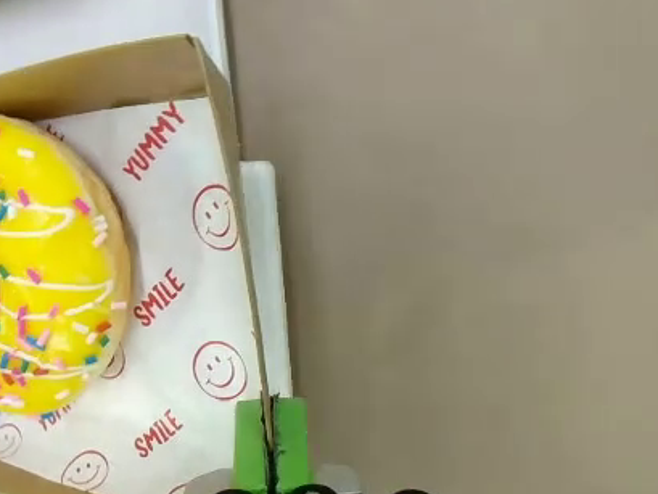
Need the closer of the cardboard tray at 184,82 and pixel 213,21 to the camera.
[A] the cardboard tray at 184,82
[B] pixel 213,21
[A]
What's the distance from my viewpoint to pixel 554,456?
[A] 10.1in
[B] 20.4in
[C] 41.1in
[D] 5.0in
[A]
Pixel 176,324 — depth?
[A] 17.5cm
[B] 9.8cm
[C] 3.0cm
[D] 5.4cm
[A]
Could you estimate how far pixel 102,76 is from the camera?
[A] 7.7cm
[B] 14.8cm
[B]
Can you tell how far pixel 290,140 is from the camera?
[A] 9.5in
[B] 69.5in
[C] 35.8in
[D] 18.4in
[A]
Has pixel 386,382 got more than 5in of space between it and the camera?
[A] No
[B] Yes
[B]
